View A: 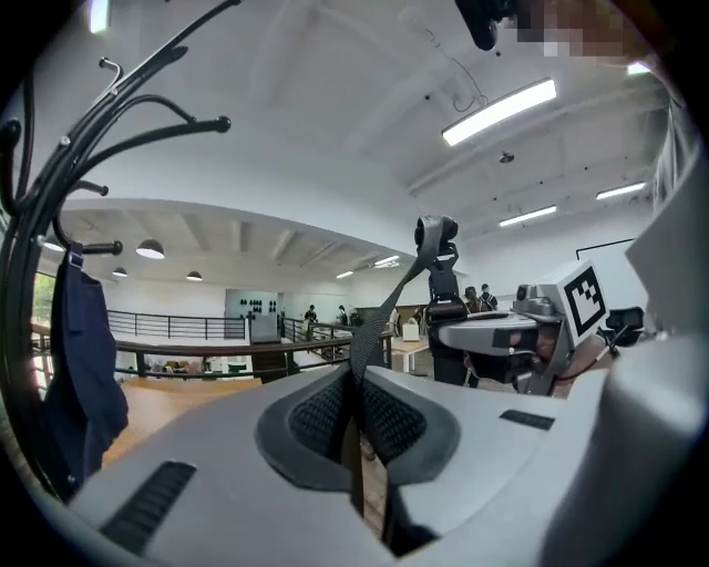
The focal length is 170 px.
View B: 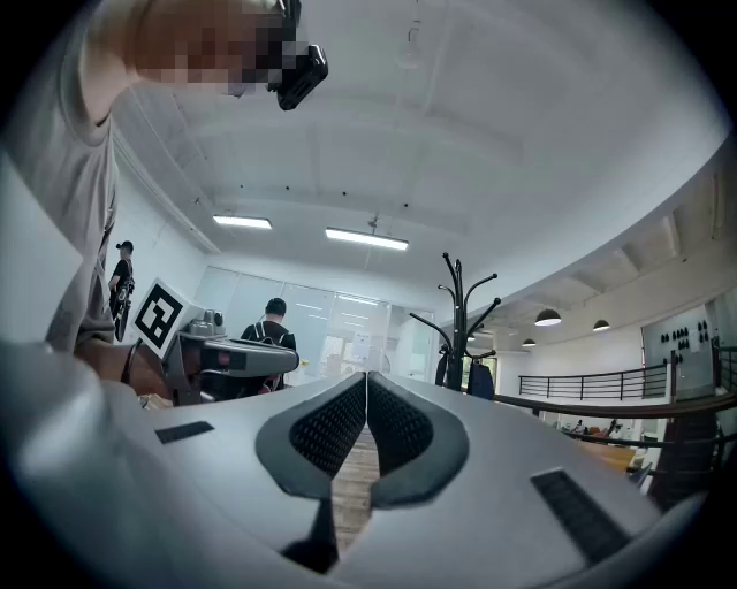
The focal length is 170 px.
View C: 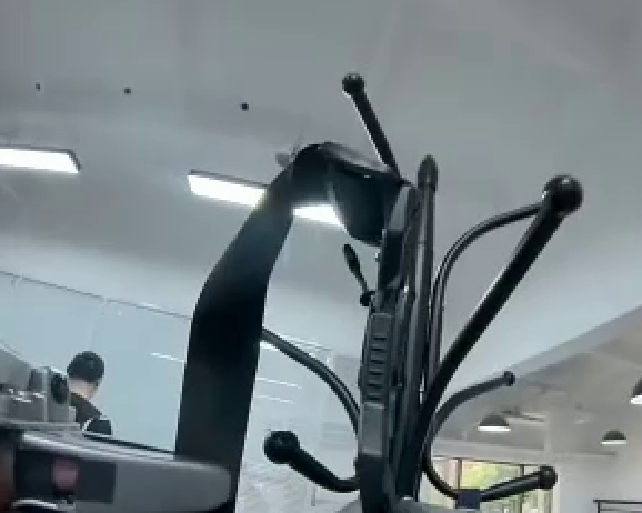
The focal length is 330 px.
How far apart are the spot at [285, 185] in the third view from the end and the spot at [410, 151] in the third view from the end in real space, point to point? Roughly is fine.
It's about 6 ft.
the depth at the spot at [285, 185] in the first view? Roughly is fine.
Maybe 5 ft.
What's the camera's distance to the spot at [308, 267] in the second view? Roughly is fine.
I'd say 12 ft.
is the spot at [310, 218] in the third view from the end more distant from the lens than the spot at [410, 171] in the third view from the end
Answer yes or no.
no
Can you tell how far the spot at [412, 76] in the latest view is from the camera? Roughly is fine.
I'd say 7 ft.
